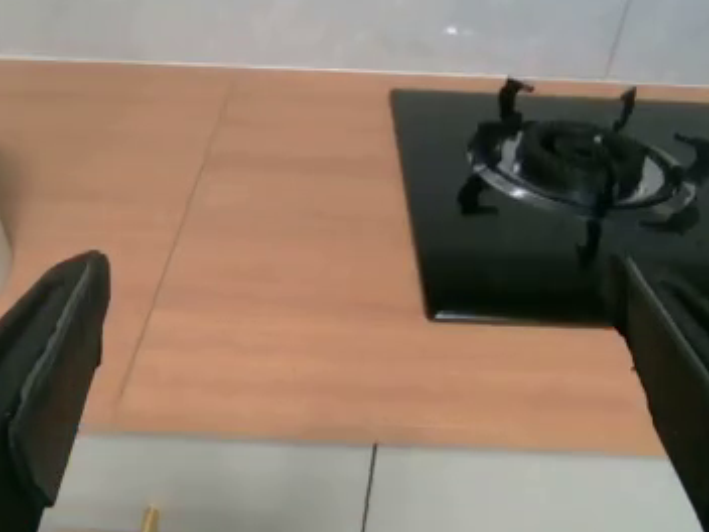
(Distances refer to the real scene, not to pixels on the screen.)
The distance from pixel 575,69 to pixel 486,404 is 62.8 cm.
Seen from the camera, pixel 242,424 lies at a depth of 39.6 cm.
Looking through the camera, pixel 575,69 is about 90.8 cm away.
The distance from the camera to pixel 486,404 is 43.2 cm.
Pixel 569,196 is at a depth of 63.6 cm.
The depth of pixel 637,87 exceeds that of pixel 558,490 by 44.0 cm.
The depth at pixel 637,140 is 75.2 cm.
